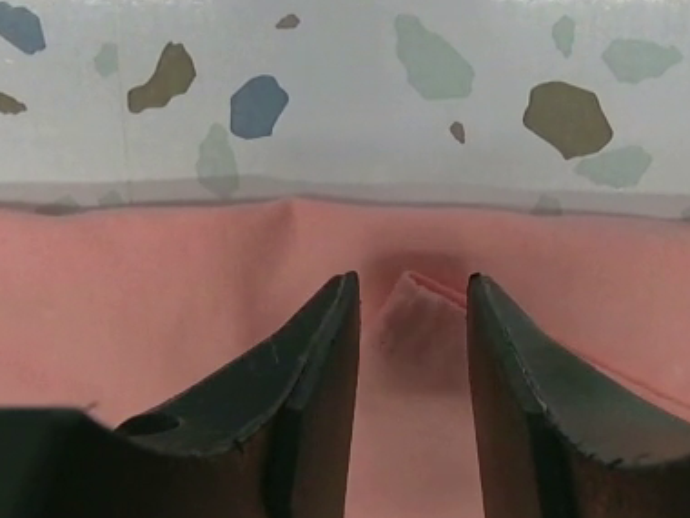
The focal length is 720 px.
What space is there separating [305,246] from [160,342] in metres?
0.040

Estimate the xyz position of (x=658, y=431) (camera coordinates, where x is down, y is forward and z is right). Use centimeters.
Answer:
(1.7, 7.0, 3.2)

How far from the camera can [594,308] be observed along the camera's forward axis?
0.525ft

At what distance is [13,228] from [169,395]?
0.052 m

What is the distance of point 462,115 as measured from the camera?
160 mm

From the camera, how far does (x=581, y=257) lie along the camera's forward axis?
0.522ft

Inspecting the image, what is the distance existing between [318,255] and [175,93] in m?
0.049

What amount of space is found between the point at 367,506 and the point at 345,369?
68 millimetres

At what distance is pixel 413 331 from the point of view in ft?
0.532

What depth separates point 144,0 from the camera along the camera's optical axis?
0.521 feet

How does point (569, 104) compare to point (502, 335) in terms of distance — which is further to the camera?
point (569, 104)

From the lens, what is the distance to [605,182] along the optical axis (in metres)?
0.161

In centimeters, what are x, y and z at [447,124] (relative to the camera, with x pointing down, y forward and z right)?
(-3.1, 16.1, 2.3)

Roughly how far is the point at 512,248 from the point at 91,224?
95 millimetres

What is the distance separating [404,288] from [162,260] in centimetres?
5.4

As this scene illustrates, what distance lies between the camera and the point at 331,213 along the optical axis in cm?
16.4

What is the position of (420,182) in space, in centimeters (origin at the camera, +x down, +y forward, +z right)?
(-1.8, 16.5, 1.8)

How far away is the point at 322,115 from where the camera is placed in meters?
0.163

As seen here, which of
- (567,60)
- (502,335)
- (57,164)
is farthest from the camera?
(57,164)

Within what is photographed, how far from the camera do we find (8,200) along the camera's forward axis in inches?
6.97

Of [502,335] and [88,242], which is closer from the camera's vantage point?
[502,335]

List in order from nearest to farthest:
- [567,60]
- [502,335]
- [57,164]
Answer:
[502,335]
[567,60]
[57,164]
